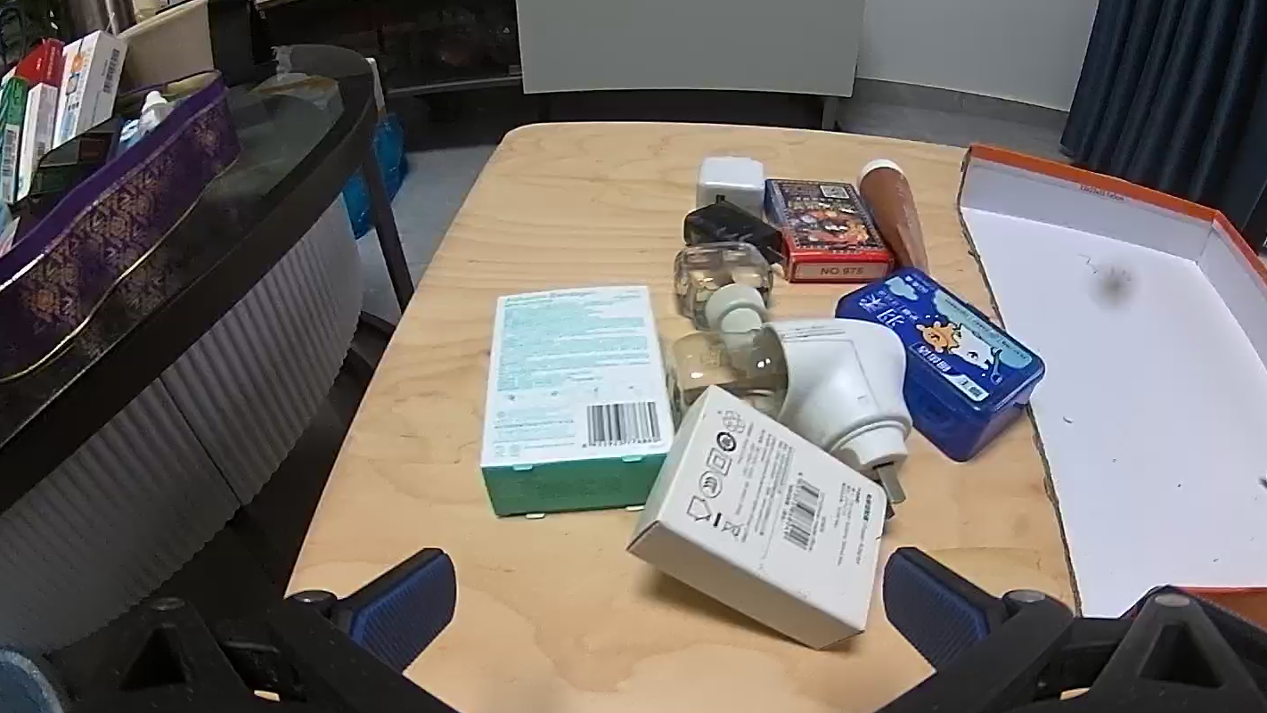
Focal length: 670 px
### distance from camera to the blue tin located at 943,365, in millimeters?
It's roughly 257 millimeters from the lens.

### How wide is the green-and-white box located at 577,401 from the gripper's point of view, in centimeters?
Somewhere near 6.9 centimeters.

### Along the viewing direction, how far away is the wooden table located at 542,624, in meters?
I'd estimate 0.218 meters.

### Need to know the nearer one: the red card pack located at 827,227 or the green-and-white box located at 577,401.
Pretty sure it's the green-and-white box.

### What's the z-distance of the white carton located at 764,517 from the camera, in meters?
Around 0.198 meters.

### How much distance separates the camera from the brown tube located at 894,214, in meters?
Looks like 0.357 meters.

